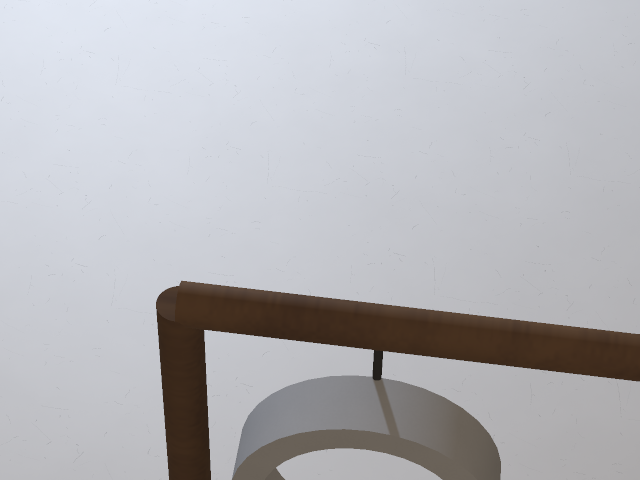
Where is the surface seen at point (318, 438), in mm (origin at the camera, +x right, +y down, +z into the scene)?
(-1, 69, 657)

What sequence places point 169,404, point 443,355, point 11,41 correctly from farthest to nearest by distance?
point 11,41, point 169,404, point 443,355

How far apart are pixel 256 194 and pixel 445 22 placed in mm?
236

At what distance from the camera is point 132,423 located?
1197 mm

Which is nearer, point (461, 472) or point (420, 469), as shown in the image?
point (461, 472)

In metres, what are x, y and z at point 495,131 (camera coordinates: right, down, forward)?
(0.129, -0.080, 1.382)

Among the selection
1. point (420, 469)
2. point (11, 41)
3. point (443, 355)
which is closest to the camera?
point (443, 355)

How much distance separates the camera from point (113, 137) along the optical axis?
1372 millimetres

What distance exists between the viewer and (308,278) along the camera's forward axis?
1282 millimetres

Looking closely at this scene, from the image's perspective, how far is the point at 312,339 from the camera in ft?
2.109

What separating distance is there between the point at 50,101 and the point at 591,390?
46.1 centimetres

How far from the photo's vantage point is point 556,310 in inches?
49.85

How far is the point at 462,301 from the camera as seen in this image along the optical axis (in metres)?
1.270

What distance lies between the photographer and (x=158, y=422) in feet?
3.929

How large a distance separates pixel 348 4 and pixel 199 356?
0.845 metres

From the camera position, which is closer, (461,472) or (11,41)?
(461,472)

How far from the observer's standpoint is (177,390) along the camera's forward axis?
67.4 cm

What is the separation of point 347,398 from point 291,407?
2.1cm

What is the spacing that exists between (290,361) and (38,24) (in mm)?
386

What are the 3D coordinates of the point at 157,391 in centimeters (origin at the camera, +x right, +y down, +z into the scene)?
(-10.5, 9.8, 121.4)

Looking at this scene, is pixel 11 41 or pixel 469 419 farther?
pixel 11 41

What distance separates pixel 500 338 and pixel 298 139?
29.56 inches

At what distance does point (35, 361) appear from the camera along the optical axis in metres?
1.230
